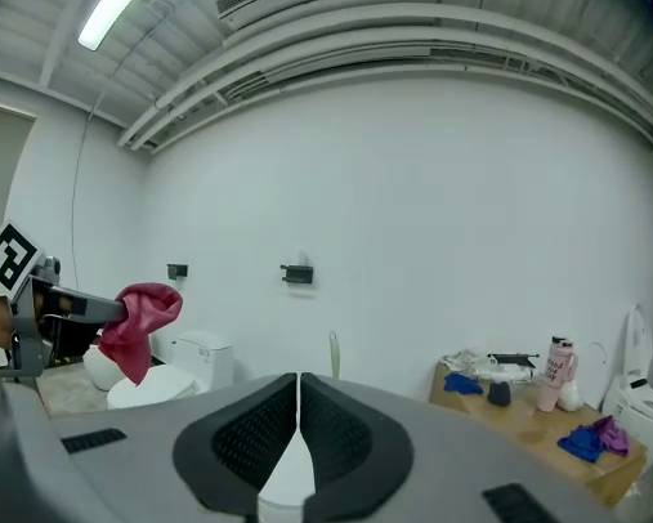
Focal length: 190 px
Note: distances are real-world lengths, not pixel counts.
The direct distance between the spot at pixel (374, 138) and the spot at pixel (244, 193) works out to 35.0 inches.
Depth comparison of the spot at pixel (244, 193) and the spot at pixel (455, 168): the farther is the spot at pixel (244, 193).
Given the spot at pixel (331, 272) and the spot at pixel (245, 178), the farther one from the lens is the spot at pixel (245, 178).
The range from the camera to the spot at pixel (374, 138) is 41.5 inches.
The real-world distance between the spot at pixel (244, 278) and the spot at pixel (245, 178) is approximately 27.7 inches.
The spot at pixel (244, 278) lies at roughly 46.2 inches from the camera.
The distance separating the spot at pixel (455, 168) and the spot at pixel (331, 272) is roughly 34.6 inches.
